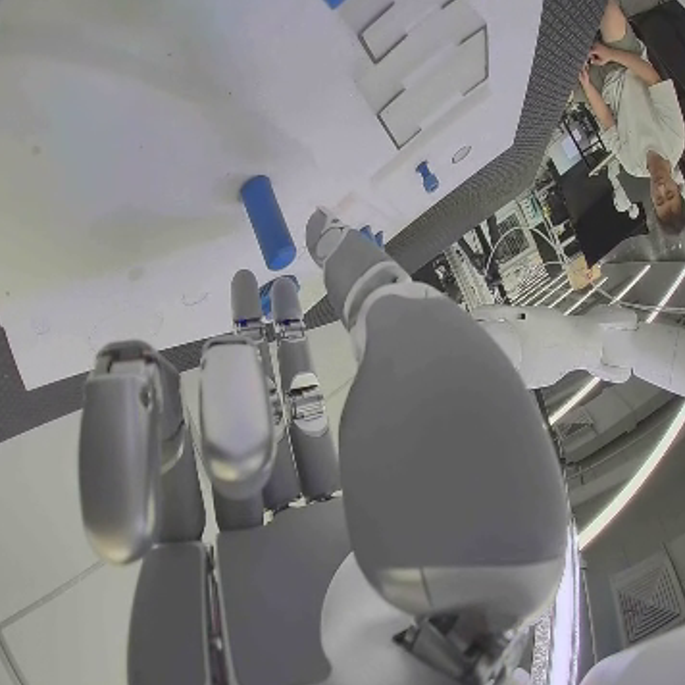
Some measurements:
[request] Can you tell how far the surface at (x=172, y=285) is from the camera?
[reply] That's 168 mm.
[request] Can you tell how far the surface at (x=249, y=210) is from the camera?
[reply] That's 122 mm.
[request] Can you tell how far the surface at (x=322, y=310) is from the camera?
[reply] That's 536 mm.
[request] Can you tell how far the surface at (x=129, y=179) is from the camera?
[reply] That's 82 mm.
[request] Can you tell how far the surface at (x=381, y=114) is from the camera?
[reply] That's 112 mm.
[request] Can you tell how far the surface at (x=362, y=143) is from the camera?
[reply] That's 150 mm.
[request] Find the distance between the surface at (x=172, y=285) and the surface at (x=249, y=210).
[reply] My estimate is 93 mm.
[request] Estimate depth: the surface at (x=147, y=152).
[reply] Close to 79 mm.
